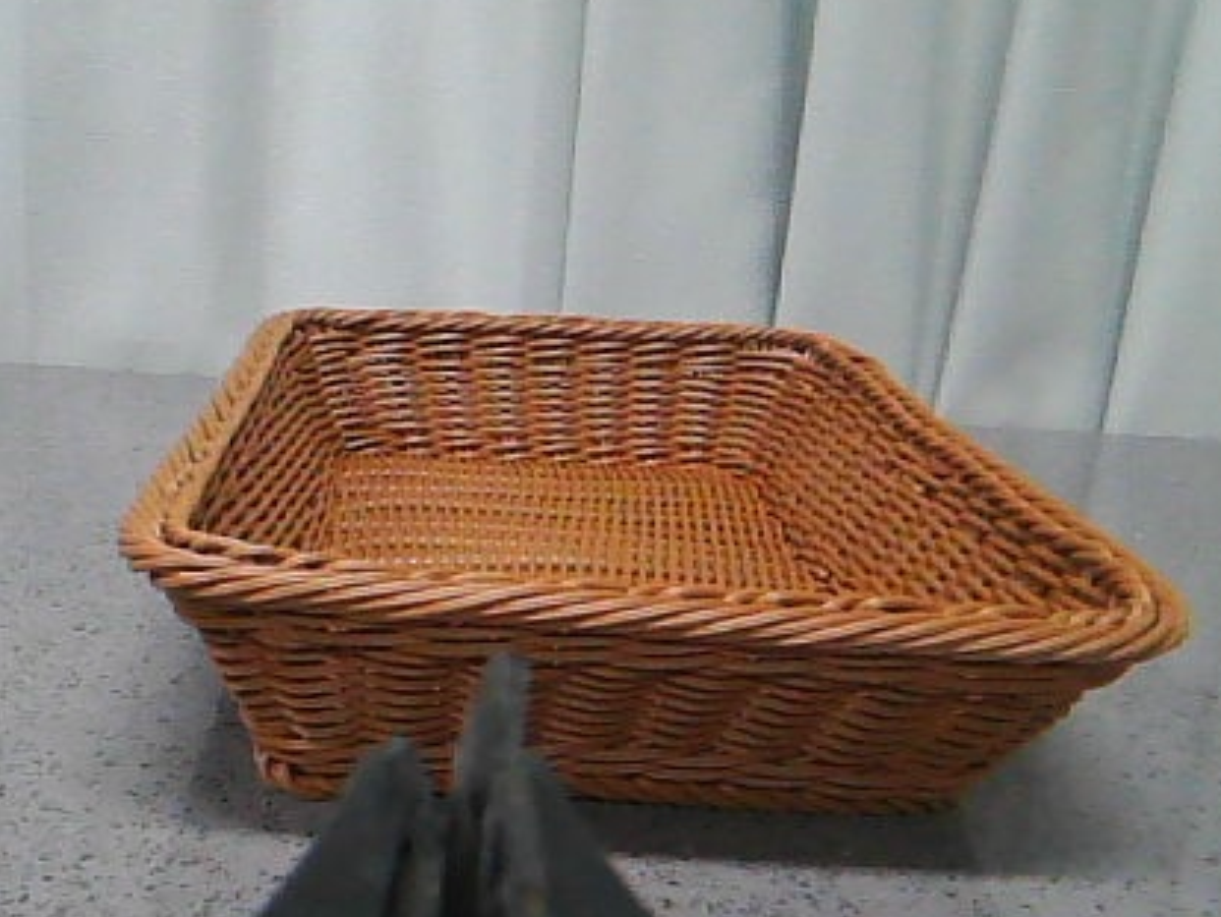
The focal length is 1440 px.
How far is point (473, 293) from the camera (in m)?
0.771
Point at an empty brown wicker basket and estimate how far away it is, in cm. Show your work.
Pixel: (670, 653)
Endpoints: (121, 547), (1162, 577)
Apparent span = sqrt((1162 - 121)^2 + (577 - 547)^2) = 1041 px
Physical span ≈ 23.9 cm
Distance from the camera = focal length * physical span / apparent span = 1440 * 23.9 / 1041 = 33.1 cm
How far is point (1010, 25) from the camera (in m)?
0.738
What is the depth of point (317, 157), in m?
0.751
